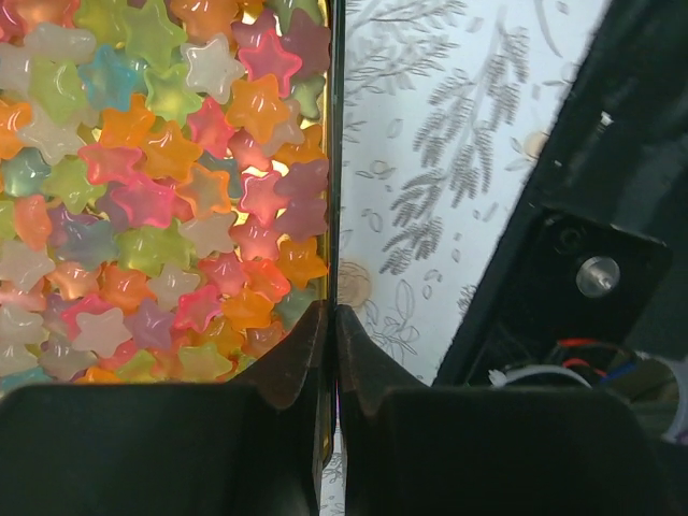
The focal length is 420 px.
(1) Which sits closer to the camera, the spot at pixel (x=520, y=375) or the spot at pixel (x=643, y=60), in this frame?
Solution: The spot at pixel (x=643, y=60).
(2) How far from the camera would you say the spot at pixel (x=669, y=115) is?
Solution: 6.8 inches.
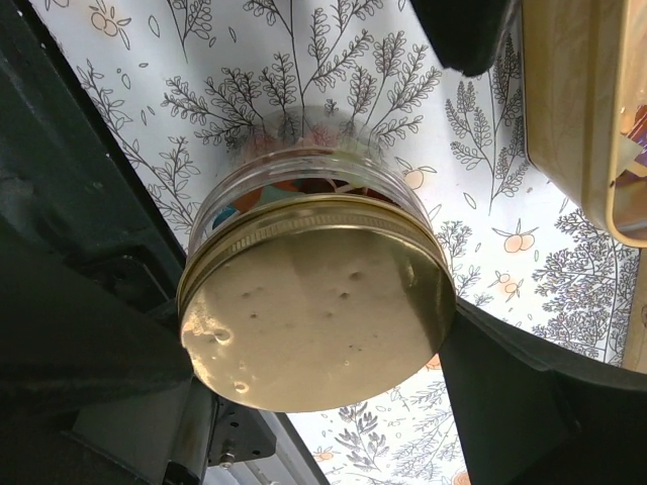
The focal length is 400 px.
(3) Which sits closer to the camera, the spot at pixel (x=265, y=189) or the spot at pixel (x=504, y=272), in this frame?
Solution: The spot at pixel (x=265, y=189).
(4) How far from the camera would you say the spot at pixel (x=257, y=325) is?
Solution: 4.4 inches.
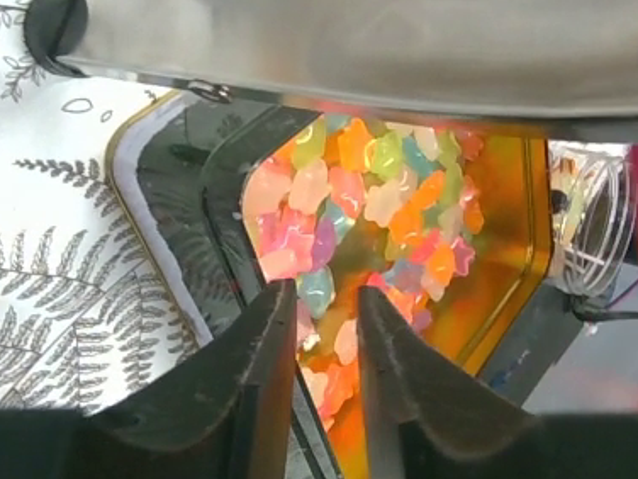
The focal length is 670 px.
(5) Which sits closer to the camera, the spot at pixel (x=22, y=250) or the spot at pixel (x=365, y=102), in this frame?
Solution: The spot at pixel (x=365, y=102).
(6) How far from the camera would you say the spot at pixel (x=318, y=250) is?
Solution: 10.2 inches.
